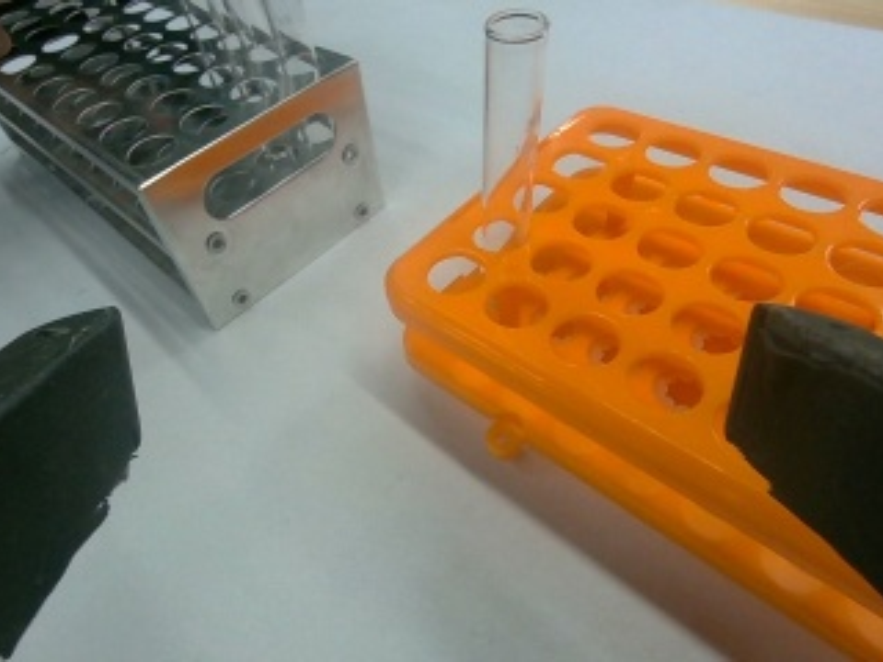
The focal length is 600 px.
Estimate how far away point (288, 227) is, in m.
0.253
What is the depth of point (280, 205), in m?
0.244
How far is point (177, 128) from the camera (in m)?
0.220
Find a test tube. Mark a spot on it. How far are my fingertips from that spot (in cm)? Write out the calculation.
Where the fingertips would meet: at (435, 376), depth: about 11.2 cm
Test tube: at (517, 48), depth: about 14.0 cm
Ahead = object depth - fingertip depth = 14.0 - 11.2 = 2.8 cm
Right of the fingertips: about 2.2 cm
Down from the fingertips: about -7.5 cm
Straight-line distance = sqrt(ahead^2 + right^2 + down^2) = sqrt(2.8^2 + 2.2^2 + (-7.5)^2) = 8.3 cm
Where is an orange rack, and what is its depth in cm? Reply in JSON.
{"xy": [578, 326], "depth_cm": 16.5}
